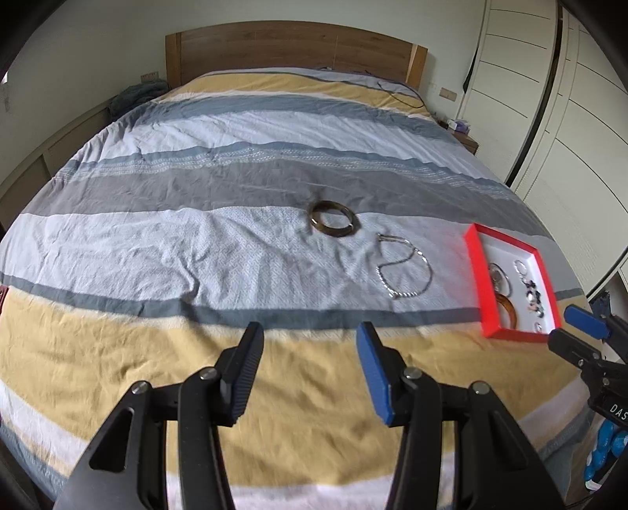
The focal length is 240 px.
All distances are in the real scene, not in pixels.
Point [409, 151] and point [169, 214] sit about 648mm from each other.
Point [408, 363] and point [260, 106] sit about 964mm from each other.
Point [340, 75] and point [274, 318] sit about 1492mm from each other.
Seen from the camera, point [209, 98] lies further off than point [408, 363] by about 651mm.
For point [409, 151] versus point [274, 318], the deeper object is point [409, 151].
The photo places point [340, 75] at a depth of 1118mm.
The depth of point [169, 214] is 345mm.
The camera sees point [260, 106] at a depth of 786mm.
